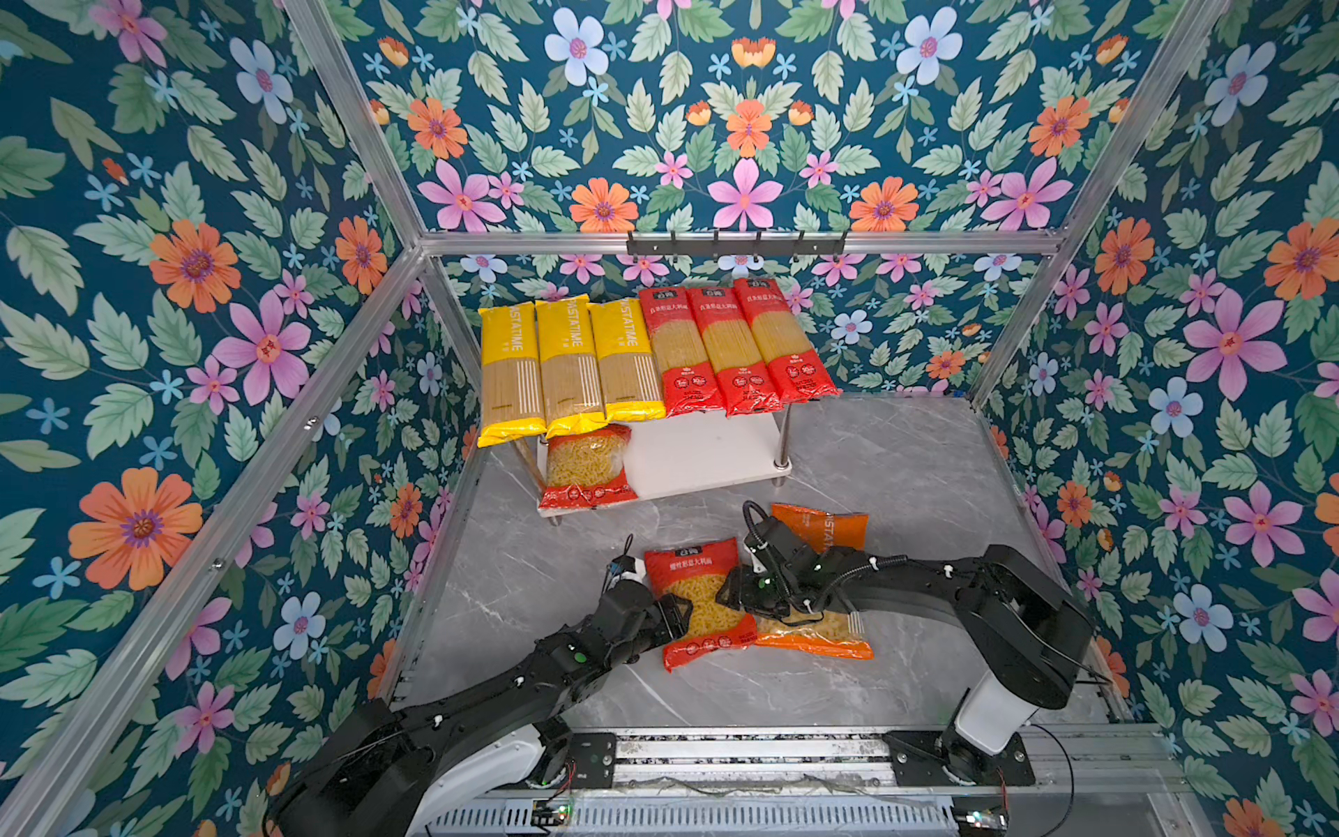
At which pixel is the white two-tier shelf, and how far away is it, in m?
(669, 457), 1.024 m
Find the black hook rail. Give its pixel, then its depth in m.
(672, 247), 0.936 m
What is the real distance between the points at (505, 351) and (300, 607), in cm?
46.2
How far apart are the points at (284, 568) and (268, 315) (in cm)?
33.5
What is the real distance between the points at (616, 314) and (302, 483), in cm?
51.5
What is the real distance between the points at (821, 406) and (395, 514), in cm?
91.2
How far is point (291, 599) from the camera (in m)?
0.70
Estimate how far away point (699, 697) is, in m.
0.82
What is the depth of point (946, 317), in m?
1.10
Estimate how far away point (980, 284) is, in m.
1.03
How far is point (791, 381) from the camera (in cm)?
73.4
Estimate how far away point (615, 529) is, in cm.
101.2
